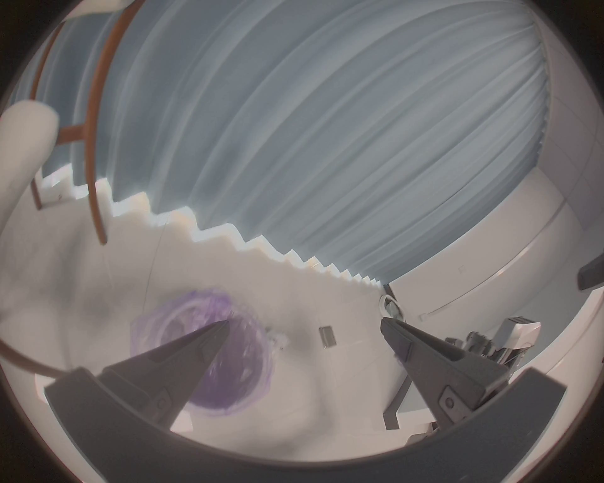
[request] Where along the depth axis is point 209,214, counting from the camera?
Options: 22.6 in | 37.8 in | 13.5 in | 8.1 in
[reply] 22.6 in
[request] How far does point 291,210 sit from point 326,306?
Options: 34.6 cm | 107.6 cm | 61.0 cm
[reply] 61.0 cm
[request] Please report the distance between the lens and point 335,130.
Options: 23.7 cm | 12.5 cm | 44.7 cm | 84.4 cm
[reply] 44.7 cm
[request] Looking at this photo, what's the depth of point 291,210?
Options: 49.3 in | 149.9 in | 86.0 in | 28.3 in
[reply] 28.3 in
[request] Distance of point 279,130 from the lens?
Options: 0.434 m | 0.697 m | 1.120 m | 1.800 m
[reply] 0.434 m
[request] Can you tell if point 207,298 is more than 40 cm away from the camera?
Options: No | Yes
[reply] No
